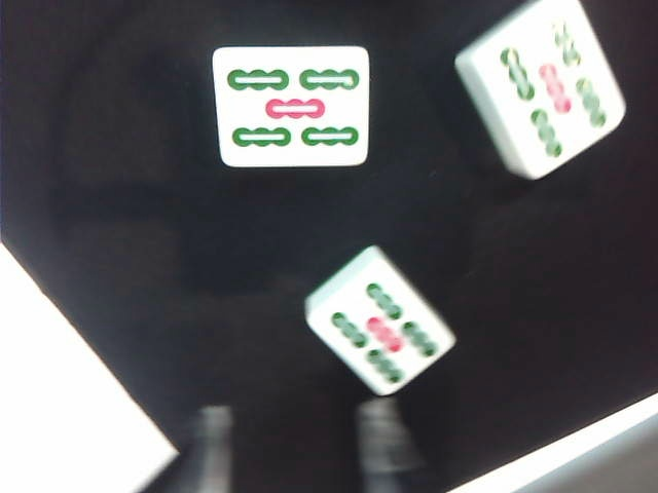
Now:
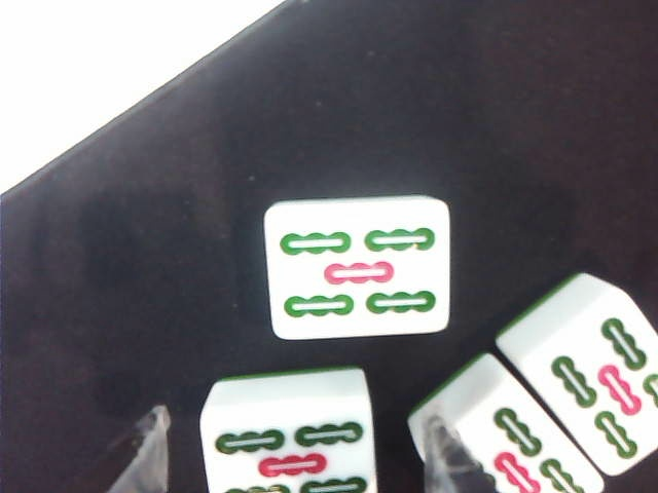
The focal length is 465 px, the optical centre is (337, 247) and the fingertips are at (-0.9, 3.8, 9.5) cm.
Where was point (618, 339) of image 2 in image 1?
[559, 36]
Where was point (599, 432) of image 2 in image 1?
[533, 128]
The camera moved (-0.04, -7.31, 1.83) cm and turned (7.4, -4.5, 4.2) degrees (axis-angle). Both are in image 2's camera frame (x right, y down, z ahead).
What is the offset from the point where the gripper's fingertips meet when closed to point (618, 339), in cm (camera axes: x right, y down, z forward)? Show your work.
Same point in image 1: (559, 36)
Lens distortion: small
Corrected for the turn = (559, 36) rotated by (-7.4, 4.5, -4.2) degrees = (579, 82)
Disparity in y = 82 − 339 = -257 px
Pixels from centre = 82 − 247 = -165 px
Depth = (focal length × move down − pixels from centre × move ahead) ÷ disparity = (465 × (-7.31) − (-165) × 1.83) ÷ (-257) = (-3399.15 − (-301.95)) ÷ (-257) = -3097.2 ÷ (-257) = 12.1 cm
Right of the camera = (x − centre x) × depth ÷ focal length = (618 − 337) × 12.1 ÷ 465 = 7.3 cm
Down from the camera = (y − centre y) × depth ÷ focal length = (339 − 247) × 12.1 ÷ 465 = 2.4 cm
From the fingertips = (right, down, depth) − fingertips = (7.3, 2.4, 12.1) − (-0.9, 3.8, 9.5) = (8.2, -1.4, 2.6) cm
Between the fingers? no
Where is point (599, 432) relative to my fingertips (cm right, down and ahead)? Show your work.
Same point in image 1: (533, 128)
Lens distortion: small
Corrected for the turn = (533, 128) rotated by (-7.4, 4.5, -4.2) degrees = (564, 172)
Disparity in y = 172 − 432 = -260 px
Pixels from centre = 172 − 247 = -75 px
Depth = (focal length × move down − pixels from centre × move ahead) ÷ disparity = (465 × (-7.31) − (-75) × 1.83) ÷ (-260) = (-3399.15 − (-137.25)) ÷ (-260) = -3261.9 ÷ (-260) = 12.5 cm
Right of the camera = (x − centre x) × depth ÷ focal length = (599 − 337) × 12.5 ÷ 465 = 7.0 cm
Down from the camera = (y − centre y) × depth ÷ focal length = (432 − 247) × 12.5 ÷ 465 = 5.0 cm
From the fingertips = (right, down, depth) − fingertips = (7.0, 5.0, 12.5) − (-0.9, 3.8, 9.5) = (7.9, 1.2, 3.0) cm
Between the fingers? no
